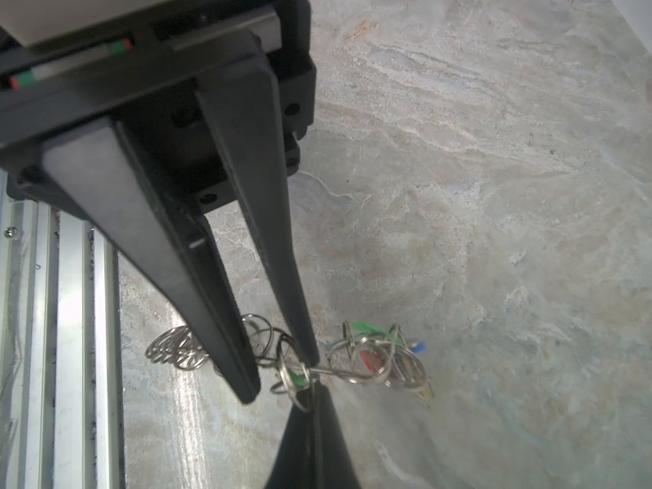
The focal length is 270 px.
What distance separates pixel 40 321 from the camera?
22.0 cm

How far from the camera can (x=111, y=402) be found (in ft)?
0.695

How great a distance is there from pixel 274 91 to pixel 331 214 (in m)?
0.207

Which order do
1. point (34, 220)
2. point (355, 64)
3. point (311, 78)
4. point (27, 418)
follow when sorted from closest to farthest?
point (311, 78), point (27, 418), point (34, 220), point (355, 64)

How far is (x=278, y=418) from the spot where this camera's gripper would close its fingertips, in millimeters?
153

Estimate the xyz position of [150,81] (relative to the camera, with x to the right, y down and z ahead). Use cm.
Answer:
(-4.5, -3.9, 6.9)

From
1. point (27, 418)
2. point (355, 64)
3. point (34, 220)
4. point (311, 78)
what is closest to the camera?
point (311, 78)

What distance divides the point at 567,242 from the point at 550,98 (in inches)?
7.16

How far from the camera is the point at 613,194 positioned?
12.80 inches

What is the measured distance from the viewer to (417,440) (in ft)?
0.749

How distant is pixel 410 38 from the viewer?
0.366 meters

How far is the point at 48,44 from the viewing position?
65 millimetres

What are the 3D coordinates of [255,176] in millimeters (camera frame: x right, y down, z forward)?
(-19, -17, 74)

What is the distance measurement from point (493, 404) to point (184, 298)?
0.275 metres

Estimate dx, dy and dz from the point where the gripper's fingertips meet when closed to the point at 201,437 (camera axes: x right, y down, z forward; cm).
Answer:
(-9.1, 9.1, 11.6)

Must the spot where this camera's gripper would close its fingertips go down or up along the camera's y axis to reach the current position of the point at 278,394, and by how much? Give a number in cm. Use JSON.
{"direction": "down", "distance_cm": 6.5}

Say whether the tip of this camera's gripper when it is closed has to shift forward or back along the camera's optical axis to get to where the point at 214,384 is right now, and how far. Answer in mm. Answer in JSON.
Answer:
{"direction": "forward", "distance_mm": 127}

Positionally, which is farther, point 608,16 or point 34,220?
point 608,16

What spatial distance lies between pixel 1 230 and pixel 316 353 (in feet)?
1.086

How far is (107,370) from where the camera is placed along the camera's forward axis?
0.217 meters

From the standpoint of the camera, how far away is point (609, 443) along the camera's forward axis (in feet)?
0.810

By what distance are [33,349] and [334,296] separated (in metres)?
0.255

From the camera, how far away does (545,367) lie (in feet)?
0.850

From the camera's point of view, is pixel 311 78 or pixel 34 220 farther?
pixel 34 220

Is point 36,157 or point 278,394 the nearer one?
point 36,157

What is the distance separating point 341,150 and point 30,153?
0.264m

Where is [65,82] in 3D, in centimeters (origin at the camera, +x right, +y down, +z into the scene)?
(-6.6, -3.9, 6.6)
